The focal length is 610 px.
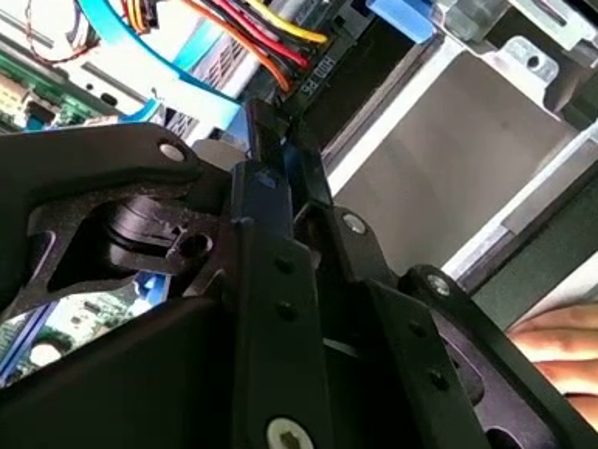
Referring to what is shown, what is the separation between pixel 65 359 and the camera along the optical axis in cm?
7.0

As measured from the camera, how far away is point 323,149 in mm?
173

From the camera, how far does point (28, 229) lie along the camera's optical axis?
0.08m

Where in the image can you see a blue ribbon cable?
(164, 75)

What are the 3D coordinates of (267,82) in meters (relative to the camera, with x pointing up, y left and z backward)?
(0.039, 0.009, -0.166)

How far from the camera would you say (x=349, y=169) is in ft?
0.58

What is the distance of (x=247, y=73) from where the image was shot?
0.17 meters

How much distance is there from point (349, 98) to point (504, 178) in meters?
0.07

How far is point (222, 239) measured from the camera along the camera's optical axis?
0.10m

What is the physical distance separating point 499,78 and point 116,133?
0.17 m

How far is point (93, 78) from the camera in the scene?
11.81 inches

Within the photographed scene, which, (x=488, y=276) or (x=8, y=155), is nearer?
(x=8, y=155)

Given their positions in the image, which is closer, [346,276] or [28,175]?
[28,175]

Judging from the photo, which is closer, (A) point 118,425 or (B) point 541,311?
(A) point 118,425

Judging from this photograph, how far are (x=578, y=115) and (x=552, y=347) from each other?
28.5cm

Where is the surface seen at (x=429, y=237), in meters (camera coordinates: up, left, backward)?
(-0.005, -0.048, -0.234)

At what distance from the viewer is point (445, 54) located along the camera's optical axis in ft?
0.53

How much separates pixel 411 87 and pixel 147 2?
121mm
